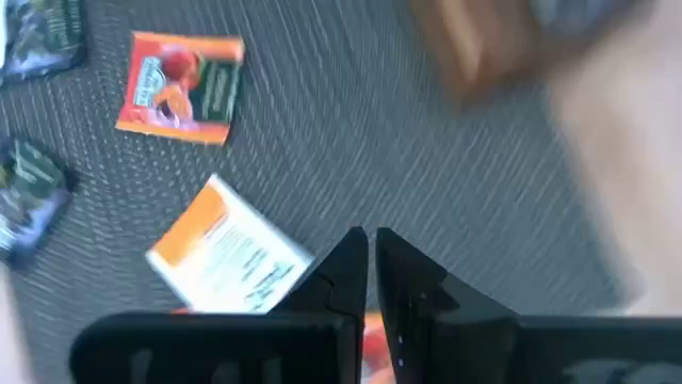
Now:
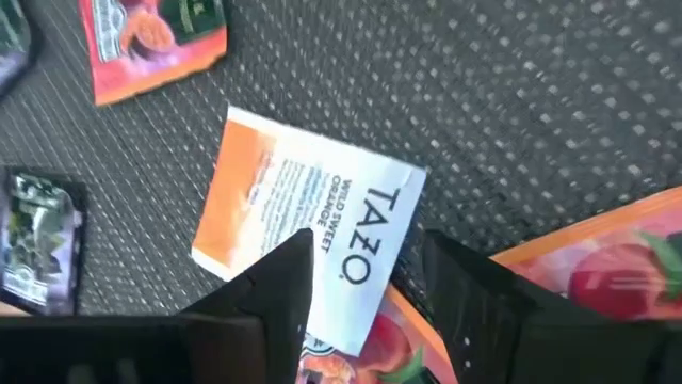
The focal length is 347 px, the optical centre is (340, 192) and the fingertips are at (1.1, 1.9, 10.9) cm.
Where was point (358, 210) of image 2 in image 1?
[267, 269]
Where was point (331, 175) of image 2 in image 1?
[258, 246]
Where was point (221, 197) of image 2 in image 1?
[184, 227]
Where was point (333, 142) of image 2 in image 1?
[266, 226]
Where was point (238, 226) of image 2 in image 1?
[191, 250]
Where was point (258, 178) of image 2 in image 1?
[214, 227]
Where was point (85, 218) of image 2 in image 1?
[71, 197]
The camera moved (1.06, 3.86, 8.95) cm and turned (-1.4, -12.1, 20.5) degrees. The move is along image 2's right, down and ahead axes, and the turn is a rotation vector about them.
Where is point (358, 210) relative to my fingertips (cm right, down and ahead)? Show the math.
Same point in image 1: (267, 269)
Lens distortion: small
Corrected for the turn = (267, 269) rotated by (1.4, 12.1, -20.5) degrees = (369, 267)
Parallax in y = 267 − 210 = 57 px
Pixels from centre = 267 − 192 = 75 px
Depth = (focal length × move down − pixels from centre × move ahead) / parallax = (347 × 3.86 − 75 × 8.95) / 57 = (1339.42 − 671.25) / 57 = 668.17 / 57 = 11.7 cm
Right of the camera = (x − centre x) × depth / focal length = (358 − 340) × 11.7 / 347 = 0.6 cm
Down from the camera = (y − centre y) × depth / focal length = (210 − 192) × 11.7 / 347 = 0.6 cm
Offset = (right, down, depth) − fingertips = (0.6, 0.6, 11.7) − (1.1, 1.9, 10.9) = (-0.5, -1.3, 0.8) cm
Is that point where the fingertips would close? maybe
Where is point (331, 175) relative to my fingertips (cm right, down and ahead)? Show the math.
Same point in image 1: (258, 246)
Lens distortion: small
Corrected for the turn = (258, 246) rotated by (1.4, 12.1, -20.5) degrees = (353, 248)
Parallax in y = 248 − 175 = 73 px
Pixels from centre = 248 − 192 = 56 px
Depth = (focal length × move down − pixels from centre × move ahead) / parallax = (347 × 3.86 − 56 × 8.95) / 73 = (1339.42 − 501.2) / 73 = 838.22 / 73 = 11.5 cm
Right of the camera = (x − centre x) × depth / focal length = (331 − 340) × 11.5 / 347 = -0.3 cm
Down from the camera = (y − centre y) × depth / focal length = (175 − 192) × 11.5 / 347 = -0.6 cm
Offset = (right, down, depth) − fingertips = (-0.3, -0.6, 11.5) − (1.1, 1.9, 10.9) = (-1.4, -2.5, 0.6) cm
Is that point where the fingertips would close? no
